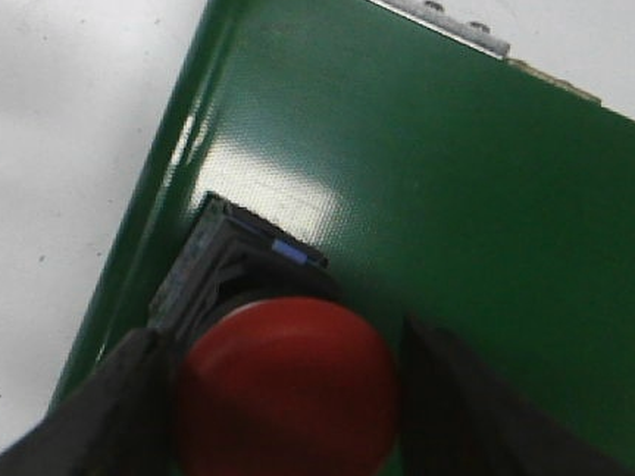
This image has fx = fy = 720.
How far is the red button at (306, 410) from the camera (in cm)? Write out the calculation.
Actual span ≈ 3.7 cm
Opposite edges: (177, 410), (396, 410)
Span in pixels = 396 − 177 = 219 px
Distance from the camera = focal length × actual span ÷ span in pixels = 720 × 3.7 ÷ 219 = 12.2 cm
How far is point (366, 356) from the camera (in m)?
0.12
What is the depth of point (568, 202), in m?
0.21
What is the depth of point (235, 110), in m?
0.18
